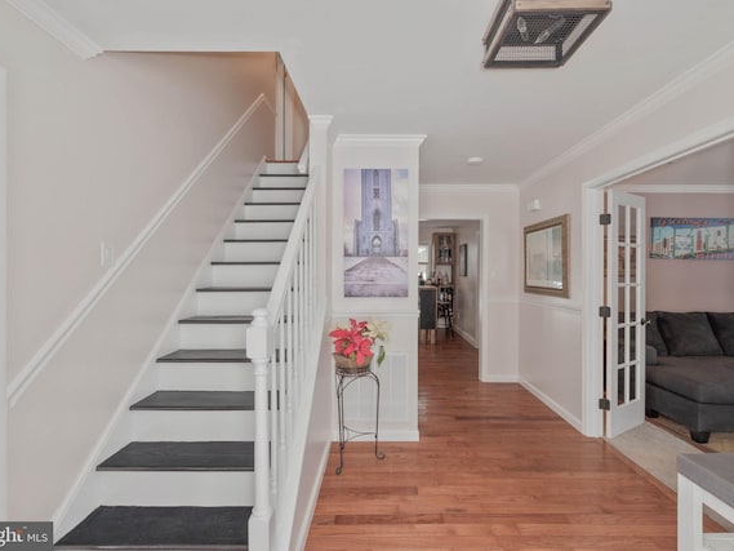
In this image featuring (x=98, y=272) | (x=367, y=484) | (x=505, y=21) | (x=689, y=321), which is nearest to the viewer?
(x=505, y=21)

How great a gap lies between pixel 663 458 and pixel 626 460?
0.28m

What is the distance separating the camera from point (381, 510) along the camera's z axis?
7.08ft

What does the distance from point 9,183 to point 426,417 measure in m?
3.20

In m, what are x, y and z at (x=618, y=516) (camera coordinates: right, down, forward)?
(1.37, 1.31, 2.08)

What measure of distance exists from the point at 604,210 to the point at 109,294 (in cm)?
337

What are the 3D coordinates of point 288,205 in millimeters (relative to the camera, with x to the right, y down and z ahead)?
(-682, -608, 3427)

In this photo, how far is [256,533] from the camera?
137cm

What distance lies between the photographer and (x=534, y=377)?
163 inches

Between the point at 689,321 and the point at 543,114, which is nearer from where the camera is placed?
the point at 543,114

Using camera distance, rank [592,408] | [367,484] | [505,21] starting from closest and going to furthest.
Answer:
[505,21], [367,484], [592,408]

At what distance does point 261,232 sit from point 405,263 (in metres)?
1.22

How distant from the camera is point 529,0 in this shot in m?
1.14

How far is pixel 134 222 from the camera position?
2.05 meters

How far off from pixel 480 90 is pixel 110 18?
5.73 feet

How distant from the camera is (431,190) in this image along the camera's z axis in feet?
15.1

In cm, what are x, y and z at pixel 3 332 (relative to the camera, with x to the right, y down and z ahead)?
(-120, 19, 132)

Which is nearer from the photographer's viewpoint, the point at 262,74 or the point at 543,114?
the point at 543,114

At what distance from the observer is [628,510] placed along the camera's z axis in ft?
7.01

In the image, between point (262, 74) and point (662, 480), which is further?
point (262, 74)

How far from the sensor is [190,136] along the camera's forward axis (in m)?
2.63

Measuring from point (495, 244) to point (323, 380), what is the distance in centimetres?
294

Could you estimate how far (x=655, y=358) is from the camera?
353 centimetres
